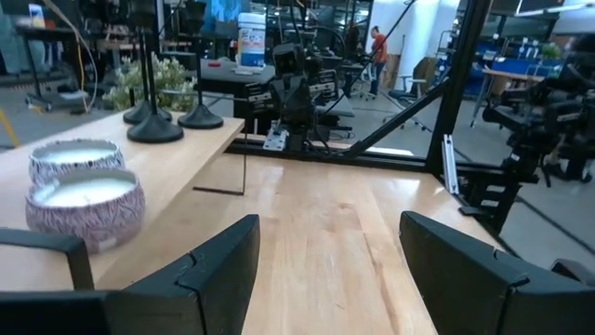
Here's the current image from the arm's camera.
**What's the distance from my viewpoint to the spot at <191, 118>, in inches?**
The camera is 17.7 in from the spot at <191, 118>.

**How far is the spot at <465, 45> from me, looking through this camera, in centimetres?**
Around 66.2 cm.

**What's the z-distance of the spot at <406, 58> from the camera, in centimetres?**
The spot at <406, 58> sits about 481.9 cm away.

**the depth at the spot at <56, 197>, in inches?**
Approximately 7.2 in.

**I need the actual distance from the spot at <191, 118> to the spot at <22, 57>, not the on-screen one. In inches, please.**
That's roughly 212.1 in.

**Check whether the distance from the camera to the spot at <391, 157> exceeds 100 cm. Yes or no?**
No

